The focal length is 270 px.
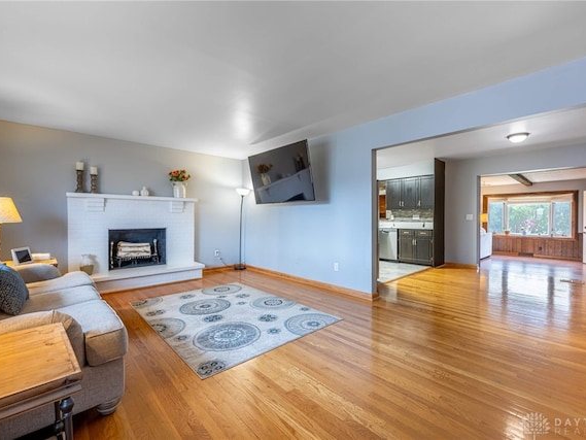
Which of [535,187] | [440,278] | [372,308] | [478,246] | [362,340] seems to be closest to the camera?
[362,340]

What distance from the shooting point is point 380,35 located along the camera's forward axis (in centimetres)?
183

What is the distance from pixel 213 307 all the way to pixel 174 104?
2.37m

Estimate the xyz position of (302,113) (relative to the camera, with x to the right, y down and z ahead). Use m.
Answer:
(0.12, -1.28, 3.27)

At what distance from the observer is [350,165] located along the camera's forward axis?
383 cm

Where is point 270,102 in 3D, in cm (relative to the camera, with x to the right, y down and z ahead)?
(-24, -127, 295)

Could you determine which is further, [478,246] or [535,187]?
[535,187]

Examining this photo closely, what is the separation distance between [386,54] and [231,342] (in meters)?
2.69

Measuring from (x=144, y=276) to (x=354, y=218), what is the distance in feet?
10.9

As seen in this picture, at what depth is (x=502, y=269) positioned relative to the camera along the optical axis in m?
5.59

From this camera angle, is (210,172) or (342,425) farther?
(210,172)

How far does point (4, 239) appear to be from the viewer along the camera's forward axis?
11.9 ft

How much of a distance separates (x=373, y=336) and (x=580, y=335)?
191cm

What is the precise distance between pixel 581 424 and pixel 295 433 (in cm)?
156

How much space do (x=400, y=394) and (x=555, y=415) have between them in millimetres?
831

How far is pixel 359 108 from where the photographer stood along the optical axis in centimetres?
309

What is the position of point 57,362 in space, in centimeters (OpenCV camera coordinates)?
(-79, 48, 95)

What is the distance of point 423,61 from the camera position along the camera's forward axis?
2.13m

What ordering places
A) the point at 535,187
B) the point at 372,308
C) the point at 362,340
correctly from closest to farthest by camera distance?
1. the point at 362,340
2. the point at 372,308
3. the point at 535,187

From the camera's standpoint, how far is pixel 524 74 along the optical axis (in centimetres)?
229

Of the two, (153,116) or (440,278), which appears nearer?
(153,116)

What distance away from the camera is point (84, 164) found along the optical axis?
4.19m

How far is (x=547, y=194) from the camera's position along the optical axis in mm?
7756
